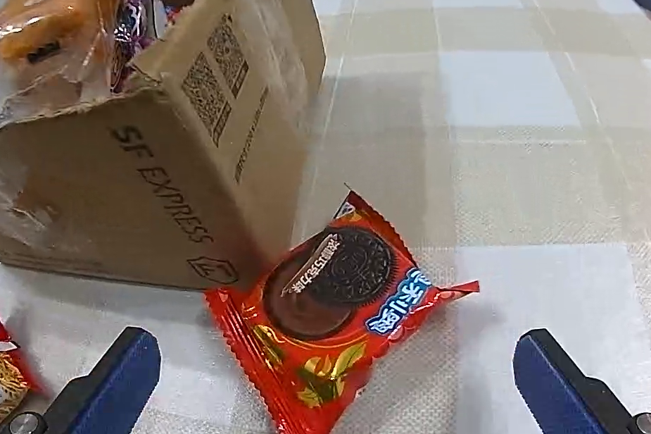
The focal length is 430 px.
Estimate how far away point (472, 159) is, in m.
0.196
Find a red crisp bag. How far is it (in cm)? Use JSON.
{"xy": [307, 334], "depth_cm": 12.8}
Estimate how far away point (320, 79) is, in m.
0.241
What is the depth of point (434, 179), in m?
0.192
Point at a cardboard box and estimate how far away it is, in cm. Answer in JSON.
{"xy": [174, 181], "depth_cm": 11.7}
